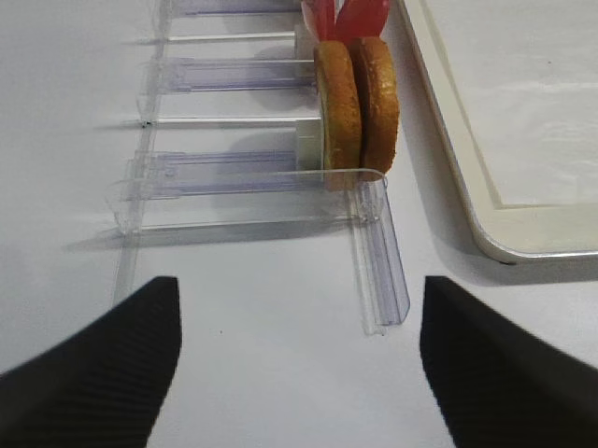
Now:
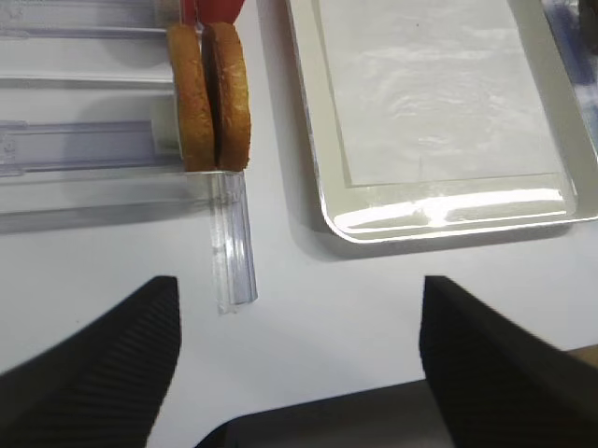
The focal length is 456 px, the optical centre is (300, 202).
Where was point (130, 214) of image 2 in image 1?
[272, 230]
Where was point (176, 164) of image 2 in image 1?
[315, 187]
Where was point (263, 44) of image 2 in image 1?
hidden
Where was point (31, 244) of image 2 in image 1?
[182, 254]
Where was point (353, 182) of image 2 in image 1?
[503, 202]
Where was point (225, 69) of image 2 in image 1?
[373, 62]
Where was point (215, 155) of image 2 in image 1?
[360, 152]
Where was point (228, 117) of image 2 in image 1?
[376, 104]
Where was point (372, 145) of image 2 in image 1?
[518, 168]
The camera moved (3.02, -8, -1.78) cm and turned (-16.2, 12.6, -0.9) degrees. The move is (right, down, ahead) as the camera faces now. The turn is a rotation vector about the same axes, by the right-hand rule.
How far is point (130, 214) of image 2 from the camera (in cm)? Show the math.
Match in image 1: (272, 230)
Lens distortion: small
With the camera's turn undone = (272, 230) rotated by (16.2, -12.6, 0.9) degrees = (166, 96)
Parallax in y = 96 - 214 = -118 px
Pixels from centre = 96 - 202 = -106 px
Depth = (focal length × move down - pixels from centre × move ahead) / parallax = (456 × (-8) - (-106) × (-1.78)) / (-118) = (-3648 - 188.68) / (-118) = -3836.68 / (-118) = 32.5 cm
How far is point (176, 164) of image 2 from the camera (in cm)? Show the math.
Match in image 1: (315, 187)
Lens distortion: small
With the camera's turn undone = (315, 187) rotated by (16.2, -12.6, 0.9) degrees = (212, 50)
Parallax in y = 50 - 164 = -114 px
Pixels from centre = 50 - 202 = -152 px
Depth = (focal length × move down - pixels from centre × move ahead) / parallax = (456 × (-8) - (-152) × (-1.78)) / (-114) = (-3648 - 270.56) / (-114) = -3918.56 / (-114) = 34.4 cm
